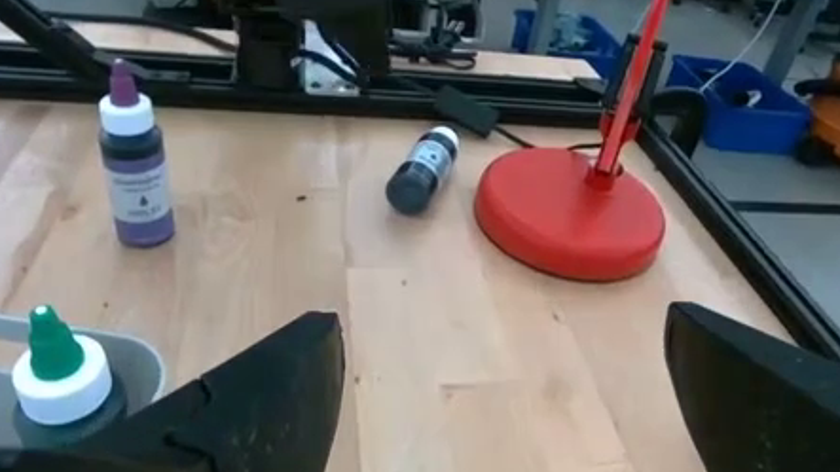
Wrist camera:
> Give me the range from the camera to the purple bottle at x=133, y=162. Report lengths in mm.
About 350 mm from the camera.
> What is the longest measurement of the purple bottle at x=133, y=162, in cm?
Roughly 11.5 cm.
